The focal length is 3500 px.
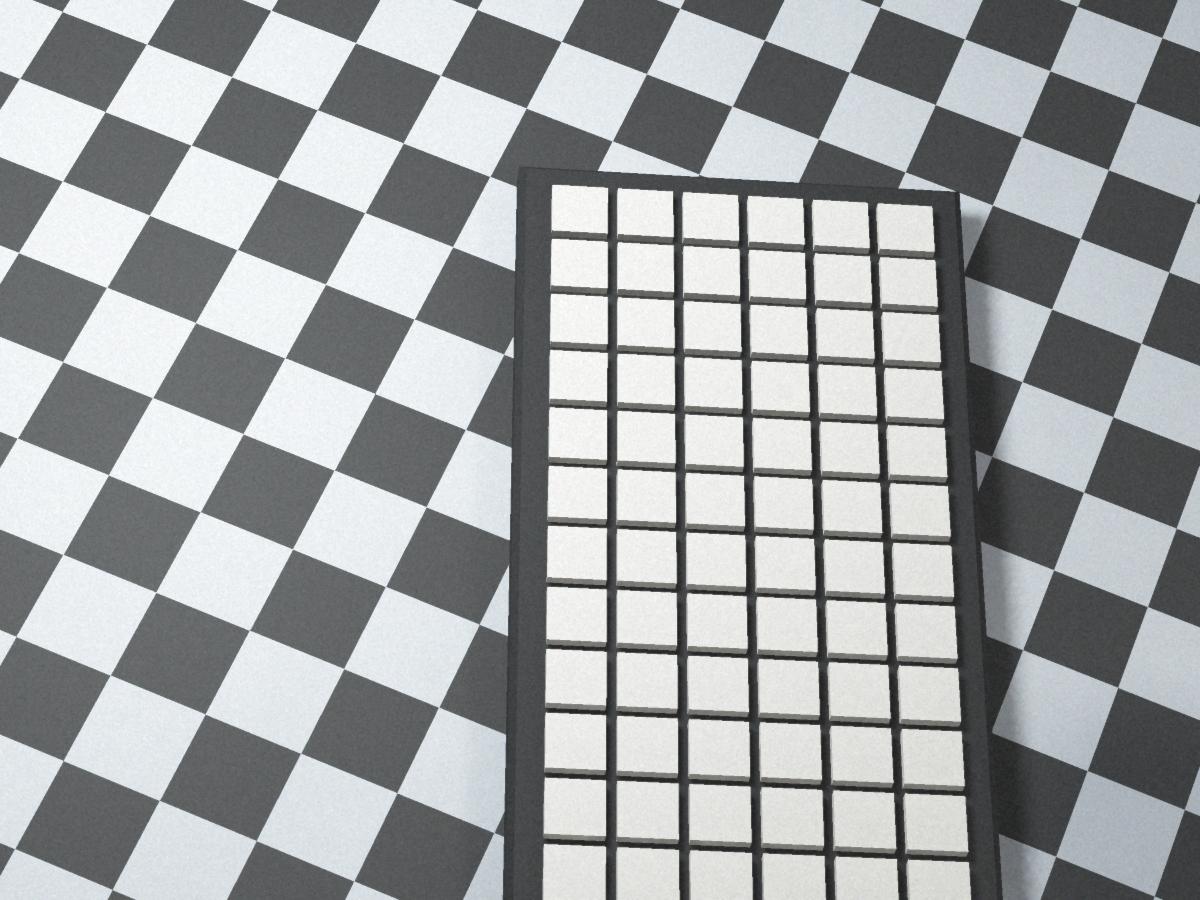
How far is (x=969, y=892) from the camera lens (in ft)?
2.979

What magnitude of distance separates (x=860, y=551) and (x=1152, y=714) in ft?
0.301

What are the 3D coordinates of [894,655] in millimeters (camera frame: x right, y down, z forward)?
(80, 55, 946)

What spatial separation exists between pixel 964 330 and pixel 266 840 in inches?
9.89

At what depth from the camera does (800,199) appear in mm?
1018

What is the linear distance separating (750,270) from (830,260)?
0.024 metres

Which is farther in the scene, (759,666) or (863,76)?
(863,76)

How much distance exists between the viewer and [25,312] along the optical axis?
0.993 meters

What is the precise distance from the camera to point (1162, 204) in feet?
3.447

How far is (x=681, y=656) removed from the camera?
940mm

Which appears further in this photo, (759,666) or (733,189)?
(733,189)

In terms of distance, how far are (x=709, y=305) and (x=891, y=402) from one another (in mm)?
59

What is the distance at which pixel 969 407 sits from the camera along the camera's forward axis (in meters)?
0.991

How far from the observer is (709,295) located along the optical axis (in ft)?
3.276

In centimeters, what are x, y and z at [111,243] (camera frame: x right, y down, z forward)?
(-14.1, -5.9, 100.8)

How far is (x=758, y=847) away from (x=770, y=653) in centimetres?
5.7

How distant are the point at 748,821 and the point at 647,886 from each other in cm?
3.3

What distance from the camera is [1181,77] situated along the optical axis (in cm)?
107.7

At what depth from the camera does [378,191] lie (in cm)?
102.7

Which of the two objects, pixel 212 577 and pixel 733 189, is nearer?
pixel 212 577

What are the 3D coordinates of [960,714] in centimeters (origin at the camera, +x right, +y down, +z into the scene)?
(9.6, 7.1, 93.5)
